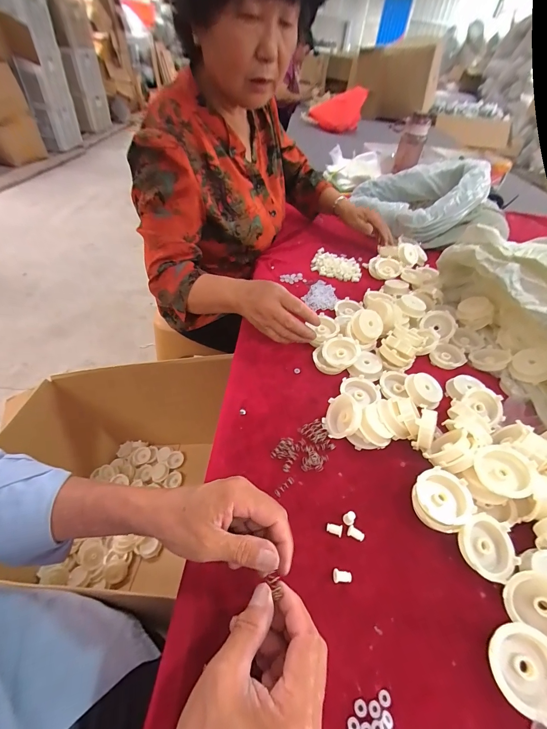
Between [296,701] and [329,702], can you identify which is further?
[329,702]

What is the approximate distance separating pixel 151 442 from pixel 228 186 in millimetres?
843

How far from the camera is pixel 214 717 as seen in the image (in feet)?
0.613

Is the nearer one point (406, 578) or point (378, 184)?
point (406, 578)

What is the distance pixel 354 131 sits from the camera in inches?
82.86

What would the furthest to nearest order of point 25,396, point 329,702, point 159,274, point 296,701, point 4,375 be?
1. point 4,375
2. point 25,396
3. point 159,274
4. point 329,702
5. point 296,701

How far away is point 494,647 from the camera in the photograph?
0.881 feet

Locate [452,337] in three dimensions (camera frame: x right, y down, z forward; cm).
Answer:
(32.1, -4.9, 55.3)

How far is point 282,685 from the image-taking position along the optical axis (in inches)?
7.85

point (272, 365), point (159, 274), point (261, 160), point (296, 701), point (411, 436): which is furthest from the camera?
point (261, 160)

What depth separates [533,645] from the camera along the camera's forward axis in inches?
10.47

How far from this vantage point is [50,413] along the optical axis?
3.034 ft

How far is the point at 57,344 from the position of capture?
1466 millimetres

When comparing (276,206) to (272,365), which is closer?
(272,365)

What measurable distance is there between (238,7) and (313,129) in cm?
206.7

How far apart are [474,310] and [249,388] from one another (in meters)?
0.434

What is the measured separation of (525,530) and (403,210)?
0.735 metres

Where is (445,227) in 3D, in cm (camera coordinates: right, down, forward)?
(44.5, -35.3, 79.7)

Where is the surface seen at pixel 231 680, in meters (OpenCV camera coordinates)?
(-0.027, 0.204, 0.199)

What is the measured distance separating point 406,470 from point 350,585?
0.152m

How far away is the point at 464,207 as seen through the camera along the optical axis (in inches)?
31.11

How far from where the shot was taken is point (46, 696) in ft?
1.015

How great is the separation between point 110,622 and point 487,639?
43.6cm
